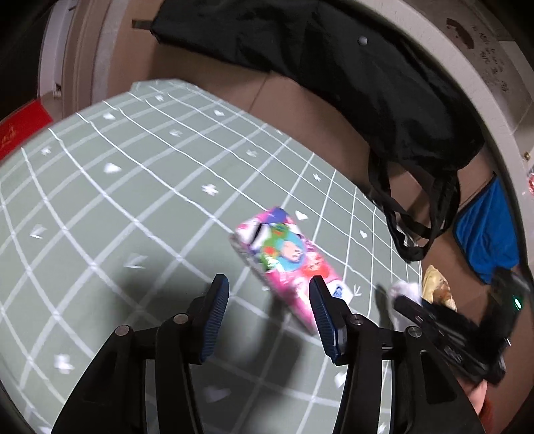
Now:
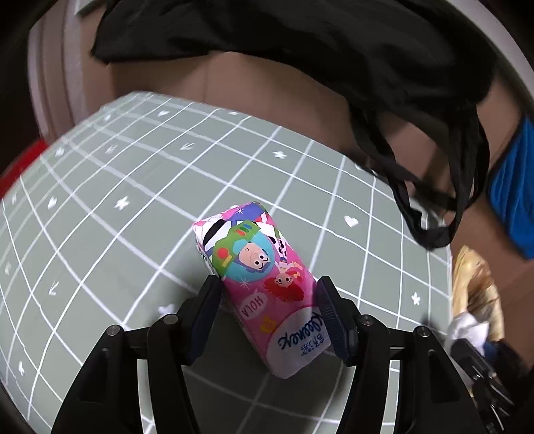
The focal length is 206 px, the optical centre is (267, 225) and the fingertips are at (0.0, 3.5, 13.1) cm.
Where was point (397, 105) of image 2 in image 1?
[404, 159]
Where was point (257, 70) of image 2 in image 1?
[308, 103]
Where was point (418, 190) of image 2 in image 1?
[402, 219]
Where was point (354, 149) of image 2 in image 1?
[364, 183]
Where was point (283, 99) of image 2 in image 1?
[322, 133]
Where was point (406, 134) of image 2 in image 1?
[402, 179]
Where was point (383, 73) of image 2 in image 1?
[403, 137]
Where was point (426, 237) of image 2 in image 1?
[407, 252]
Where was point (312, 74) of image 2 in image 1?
[352, 122]
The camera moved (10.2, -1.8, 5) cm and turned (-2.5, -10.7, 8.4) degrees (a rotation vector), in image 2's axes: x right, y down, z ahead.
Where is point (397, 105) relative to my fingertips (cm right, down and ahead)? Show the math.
In image 1: (404, 159)
Lens distortion: too large to triangulate
Depth by eye ~ 16.5 cm
Right of the camera ~ 14.5 cm
Down from the camera ~ -13.3 cm
From the fingertips = (right, down, depth) - fingertips = (14.5, -13.3, 16.5) - (0.0, 3.5, 13.1) = (14.5, -16.8, 3.4) cm
Between the fingers? no
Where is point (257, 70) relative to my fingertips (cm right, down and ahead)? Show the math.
In image 1: (308, 103)
Lens distortion: too large to triangulate
Depth by eye ~ 22.0 cm
Right of the camera ~ -1.4 cm
Down from the camera ~ -21.0 cm
From the fingertips = (right, down, depth) - fingertips = (-1.4, -21.0, 22.0) - (0.0, 3.5, 13.1) = (-1.4, -24.5, 8.9) cm
Between the fingers? no
